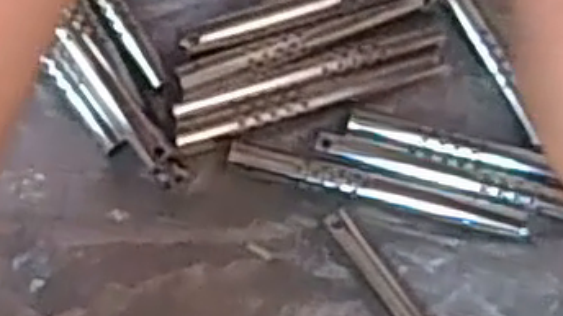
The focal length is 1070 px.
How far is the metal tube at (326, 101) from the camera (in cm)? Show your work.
Edge pixels: (176, 143), (445, 65)
Physical size ~ 10.5 cm
Apparent size = sqrt((445 - 176)**2 + (143 - 65)**2) = 280 px
Depth = focal length * physical size / apparent size = 1070 * 10.5 / 280 = 40.1 cm
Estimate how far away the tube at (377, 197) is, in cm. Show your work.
Edge pixels: (228, 148), (529, 235)
Physical size ~ 11.4 cm
Apparent size = sqrt((529 - 228)**2 + (235 - 148)**2) = 313 px
Depth = focal length * physical size / apparent size = 1070 * 11.4 / 313 = 39.0 cm
